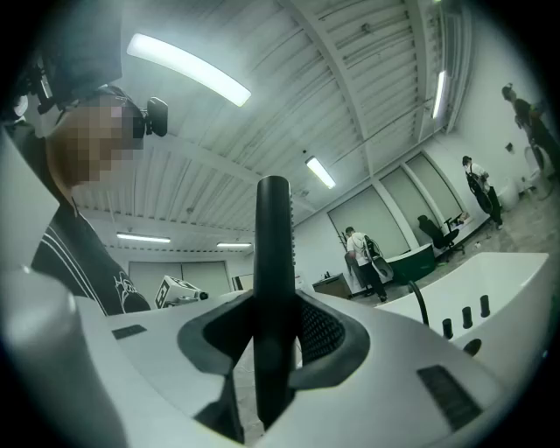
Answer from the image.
Query: How far away does pixel <227, 259> sit from the point where this was shot? Tell me briefly.
Result: About 16.0 feet from the camera.
Query: Which is closest to the camera between pixel <306, 251> and pixel <164, 185>? Answer in a sentence.
Result: I'd say pixel <164, 185>.
Query: Which has more distance from the camera: pixel <196, 276> or pixel <301, 134>? Answer in a sentence.
Result: It's pixel <196, 276>.
Query: Is pixel <348, 284> further back in the scene than pixel <156, 219>?
Result: yes
Query: How far would I have to move to get from pixel <164, 185> to pixel <227, 259> in a straight line? Tell me briefly.
Result: ~12.5 feet
Query: How far apart, point to point, are pixel <306, 251> and pixel <156, 219>? Answer in a sentence.
Result: It comes to 12.8 feet.
